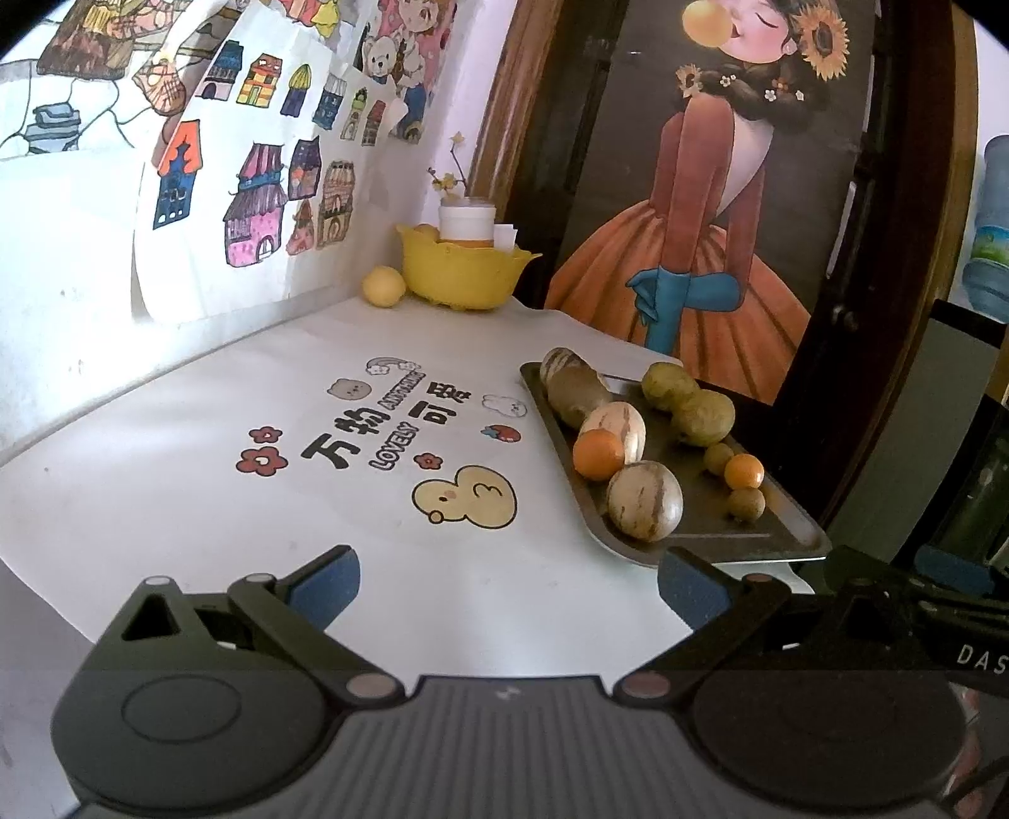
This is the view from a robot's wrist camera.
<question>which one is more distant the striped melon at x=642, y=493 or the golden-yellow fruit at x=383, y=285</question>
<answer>the golden-yellow fruit</answer>
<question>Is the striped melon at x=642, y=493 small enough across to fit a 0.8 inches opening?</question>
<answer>no</answer>
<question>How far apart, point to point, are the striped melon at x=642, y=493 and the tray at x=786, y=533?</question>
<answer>about 5.9 inches</answer>
